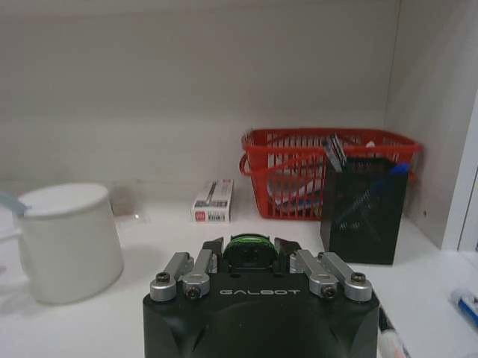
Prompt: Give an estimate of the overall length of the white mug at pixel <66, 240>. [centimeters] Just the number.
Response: 12.3

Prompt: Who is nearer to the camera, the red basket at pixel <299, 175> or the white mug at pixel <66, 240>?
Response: white mug

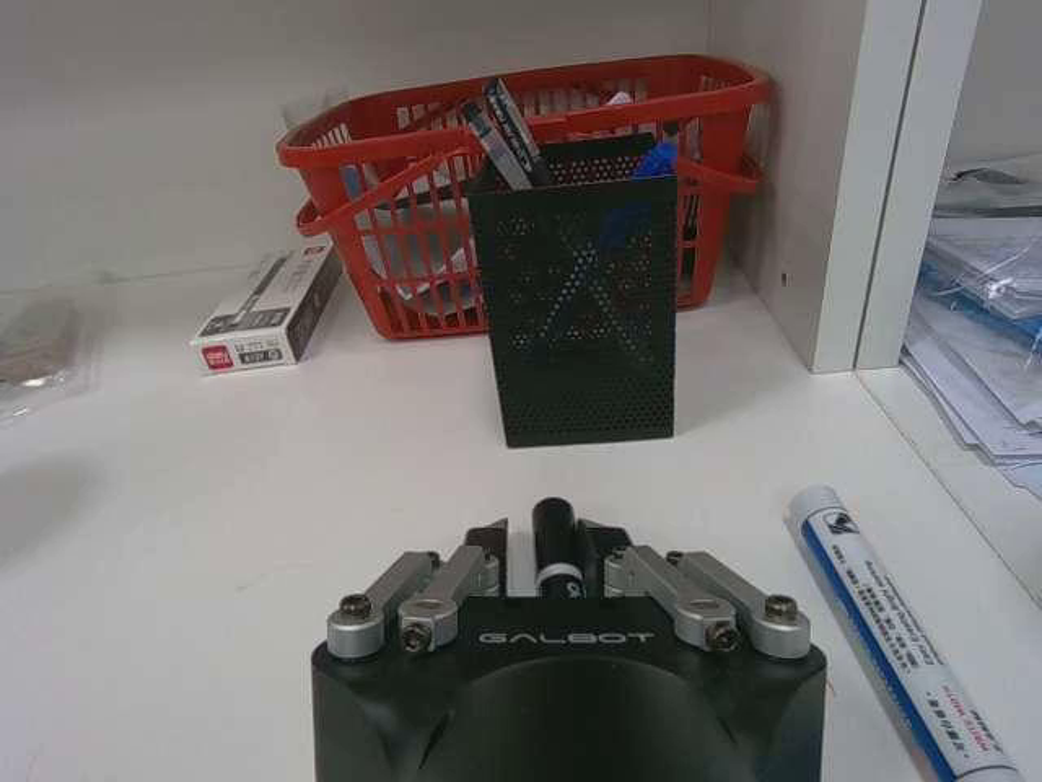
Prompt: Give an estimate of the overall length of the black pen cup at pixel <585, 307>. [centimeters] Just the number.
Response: 12.8

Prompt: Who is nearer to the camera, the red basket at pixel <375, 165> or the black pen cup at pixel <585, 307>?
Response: black pen cup

